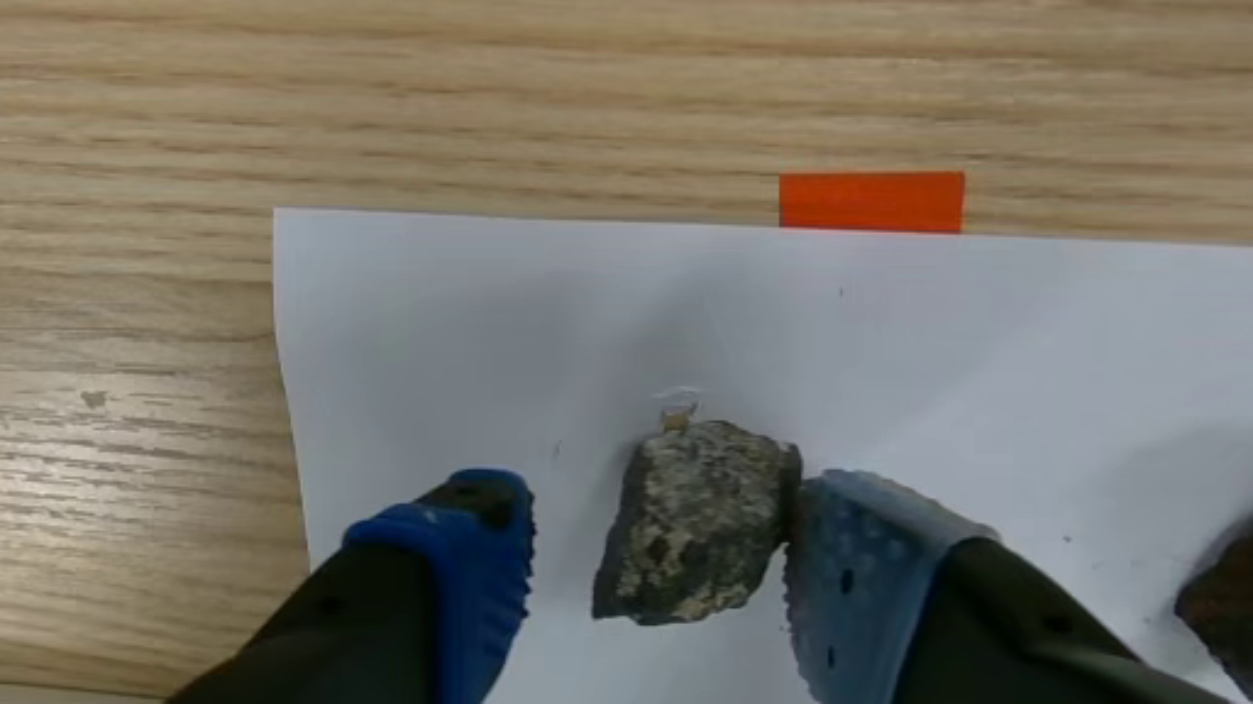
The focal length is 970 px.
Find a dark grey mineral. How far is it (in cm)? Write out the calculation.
Pixel: (709, 490)
Endpoints: (672, 622), (727, 425)
Size in the image = sqrt((727 - 672)^2 + (622 - 425)^2) = 205 px
Actual size: about 2.5 cm
Depth = focal length * actual size / size in the image = 970 * 2.5 / 205 = 11.8 cm
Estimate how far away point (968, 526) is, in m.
0.109
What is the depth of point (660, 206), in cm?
11.2
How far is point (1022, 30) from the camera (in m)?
0.099
